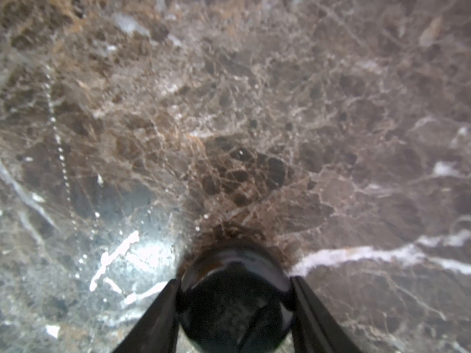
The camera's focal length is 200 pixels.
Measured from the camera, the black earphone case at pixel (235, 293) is 7.9 centimetres away.
